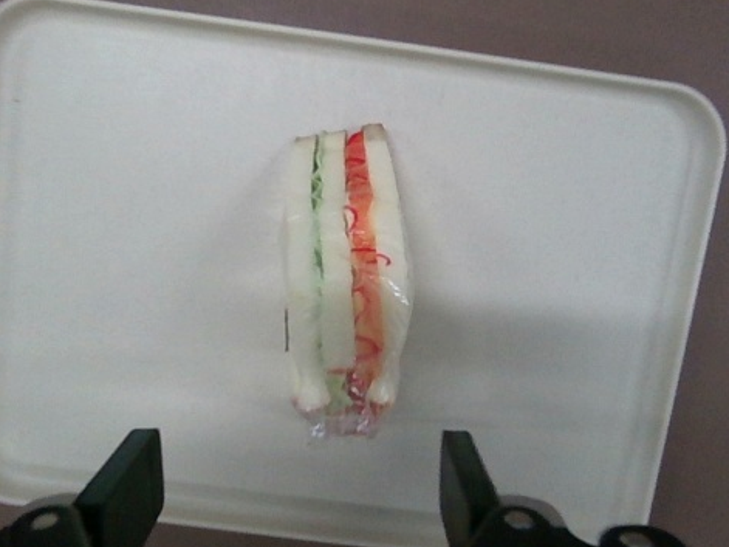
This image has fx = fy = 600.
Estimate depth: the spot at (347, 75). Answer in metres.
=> 0.301
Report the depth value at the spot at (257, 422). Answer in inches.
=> 12.9
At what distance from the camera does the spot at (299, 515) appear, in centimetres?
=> 33.7
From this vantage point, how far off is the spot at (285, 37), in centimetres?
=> 29.7
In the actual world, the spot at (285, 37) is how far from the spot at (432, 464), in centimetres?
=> 23.9
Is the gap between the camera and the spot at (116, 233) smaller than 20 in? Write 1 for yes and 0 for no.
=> 1
